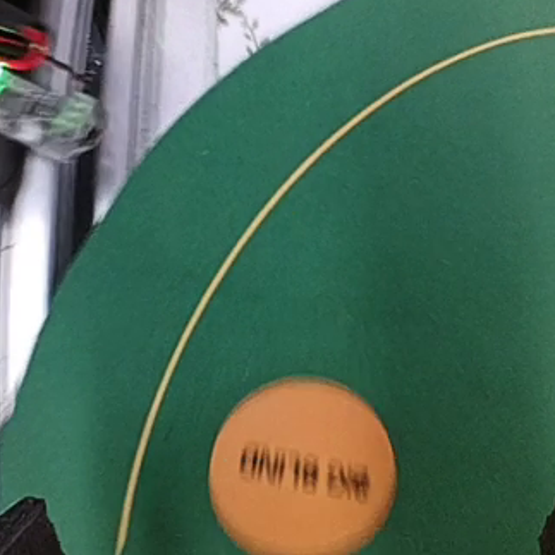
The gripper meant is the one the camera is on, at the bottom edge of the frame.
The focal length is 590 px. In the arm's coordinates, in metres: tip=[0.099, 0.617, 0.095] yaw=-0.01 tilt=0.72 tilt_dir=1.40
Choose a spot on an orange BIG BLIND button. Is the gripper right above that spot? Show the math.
Orange BIG BLIND button: pixel (301, 471)
Where the gripper would land: (276, 489)
Offset right in the image: about 0.007 m
Offset up in the image: about 0.004 m
Image right, in the arm's axes = (cos(yaw), sin(yaw)) = (cos(-0.01), sin(-0.01)) = (1.000, -0.010)
Image up, in the arm's axes = (-sin(yaw), cos(yaw)) = (0.010, 1.000)
Move = offset right * image right + offset up * image up = 0.007 * (1.000, -0.010) + 0.004 * (0.010, 1.000) = (0.007, 0.004) m
Target = tip + move = (0.099, 0.617) + (0.007, 0.004) = (0.106, 0.621) m
Length of the move = sqrt(0.007^2 + 0.004^2) = 0.008 m
Lined up (within 0.02 m)? 0.008 < 0.02, so yes
